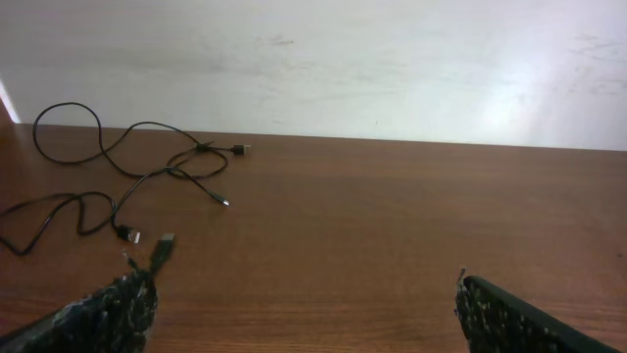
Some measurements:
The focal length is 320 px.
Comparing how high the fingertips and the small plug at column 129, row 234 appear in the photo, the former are lower.
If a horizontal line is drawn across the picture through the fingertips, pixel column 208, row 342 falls below it.
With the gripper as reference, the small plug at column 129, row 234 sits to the left.
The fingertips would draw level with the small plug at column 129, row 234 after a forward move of 21.5 cm.
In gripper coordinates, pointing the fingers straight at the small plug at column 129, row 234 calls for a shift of 20.4 cm left and 13.9 cm down.
